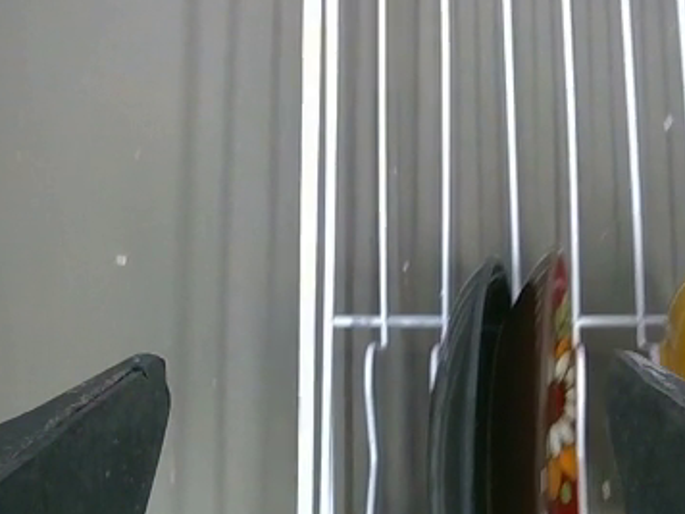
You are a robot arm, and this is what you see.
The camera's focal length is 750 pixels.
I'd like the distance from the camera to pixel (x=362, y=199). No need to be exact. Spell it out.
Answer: thirty-five centimetres
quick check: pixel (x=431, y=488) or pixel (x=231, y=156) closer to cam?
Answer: pixel (x=431, y=488)
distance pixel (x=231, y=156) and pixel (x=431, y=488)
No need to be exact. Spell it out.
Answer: nineteen centimetres
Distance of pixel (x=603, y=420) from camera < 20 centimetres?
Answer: no
